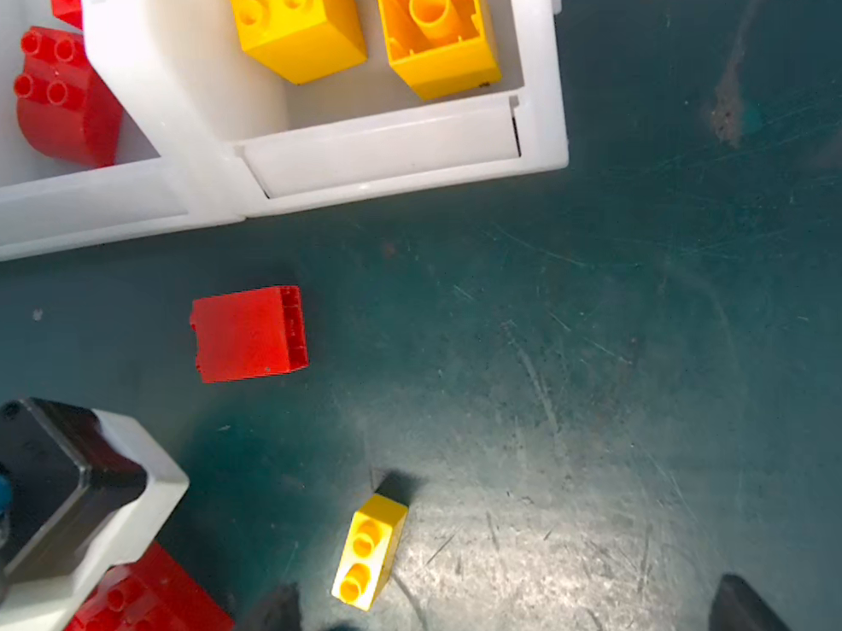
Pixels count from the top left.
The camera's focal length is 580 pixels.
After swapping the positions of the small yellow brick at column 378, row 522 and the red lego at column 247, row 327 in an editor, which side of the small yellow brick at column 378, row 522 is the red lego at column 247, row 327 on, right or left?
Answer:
Right.
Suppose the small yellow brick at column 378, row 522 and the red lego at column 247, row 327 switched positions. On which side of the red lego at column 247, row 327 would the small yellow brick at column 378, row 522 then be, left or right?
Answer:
Left.
